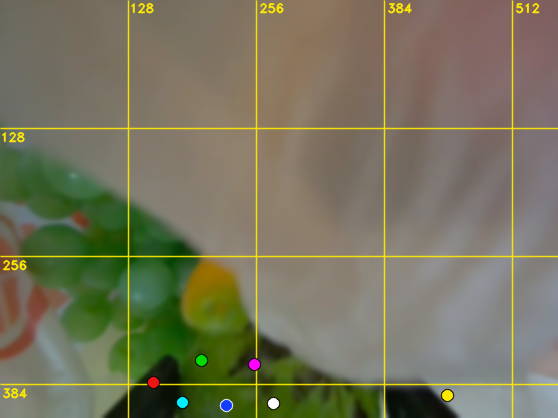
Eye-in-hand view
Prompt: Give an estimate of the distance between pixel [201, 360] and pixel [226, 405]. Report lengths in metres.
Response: 0.014

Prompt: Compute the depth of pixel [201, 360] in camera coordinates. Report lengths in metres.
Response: 0.081

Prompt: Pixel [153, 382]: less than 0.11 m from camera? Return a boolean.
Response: True

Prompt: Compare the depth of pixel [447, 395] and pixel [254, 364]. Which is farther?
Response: pixel [447, 395]

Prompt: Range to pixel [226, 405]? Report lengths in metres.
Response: 0.075

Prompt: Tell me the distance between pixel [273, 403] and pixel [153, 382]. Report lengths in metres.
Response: 0.036

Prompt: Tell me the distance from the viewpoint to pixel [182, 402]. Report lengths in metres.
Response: 0.080

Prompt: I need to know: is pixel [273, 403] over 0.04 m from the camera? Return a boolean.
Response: True

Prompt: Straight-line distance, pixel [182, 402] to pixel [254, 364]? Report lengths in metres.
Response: 0.025

